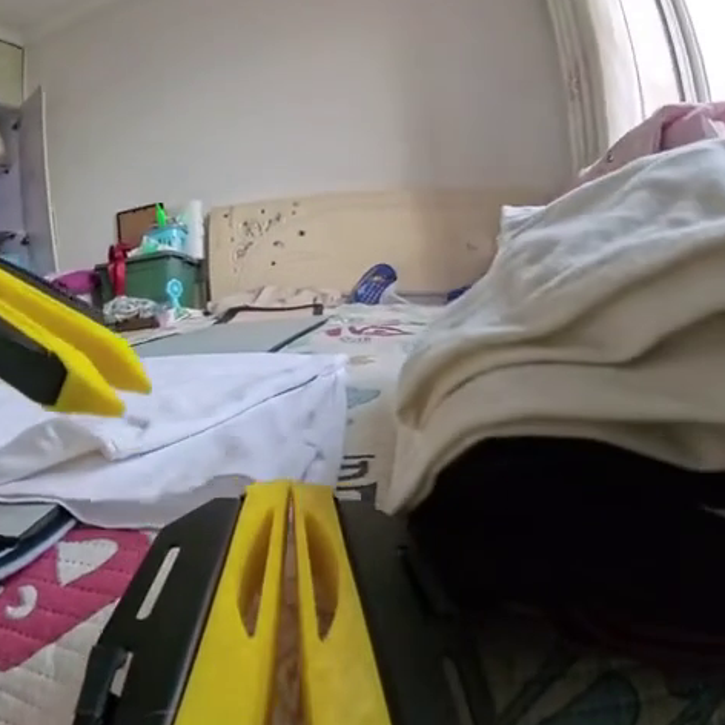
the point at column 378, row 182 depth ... 3.20 meters
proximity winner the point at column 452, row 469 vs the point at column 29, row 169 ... The point at column 452, row 469
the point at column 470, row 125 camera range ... 3.10 meters
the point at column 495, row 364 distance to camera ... 0.18 meters
